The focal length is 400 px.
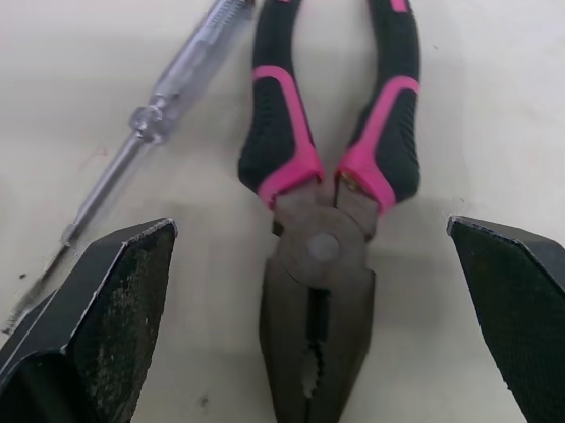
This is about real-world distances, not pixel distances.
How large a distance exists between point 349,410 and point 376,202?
0.051 m

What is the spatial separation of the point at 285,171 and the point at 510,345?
63mm

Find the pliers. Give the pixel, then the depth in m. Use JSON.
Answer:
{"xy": [319, 268], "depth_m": 0.093}

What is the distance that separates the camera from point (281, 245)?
9.6 cm

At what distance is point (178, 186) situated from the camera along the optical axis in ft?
0.399

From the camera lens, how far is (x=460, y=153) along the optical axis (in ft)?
0.412

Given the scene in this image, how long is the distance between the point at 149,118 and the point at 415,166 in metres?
0.077

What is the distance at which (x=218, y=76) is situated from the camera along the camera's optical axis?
138mm

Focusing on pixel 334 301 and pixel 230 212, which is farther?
pixel 230 212

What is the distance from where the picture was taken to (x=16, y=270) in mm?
106

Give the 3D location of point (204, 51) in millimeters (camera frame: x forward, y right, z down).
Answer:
(130, -26, -53)

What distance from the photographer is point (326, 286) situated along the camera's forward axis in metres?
0.092

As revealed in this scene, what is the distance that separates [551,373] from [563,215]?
7.1 cm

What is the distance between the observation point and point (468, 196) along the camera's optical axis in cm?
12.0

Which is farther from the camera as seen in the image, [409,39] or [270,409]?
[409,39]

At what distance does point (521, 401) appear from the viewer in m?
0.073

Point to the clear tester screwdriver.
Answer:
(167, 95)

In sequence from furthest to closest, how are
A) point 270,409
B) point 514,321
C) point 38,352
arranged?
point 270,409 → point 514,321 → point 38,352

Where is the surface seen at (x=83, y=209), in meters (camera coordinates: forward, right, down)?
(0.110, -0.055, 0.000)
